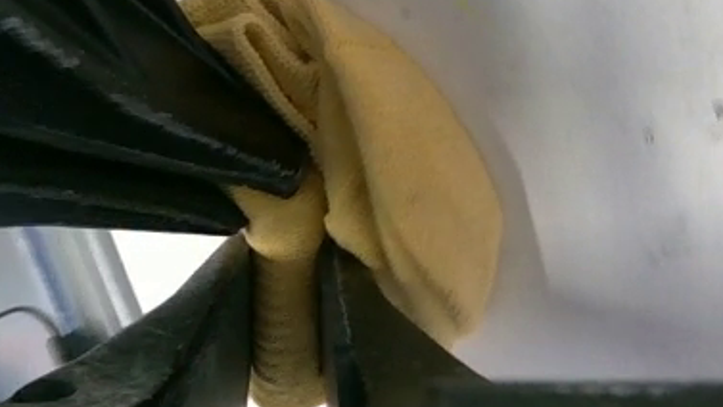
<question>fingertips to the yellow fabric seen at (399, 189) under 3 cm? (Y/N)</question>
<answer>N</answer>
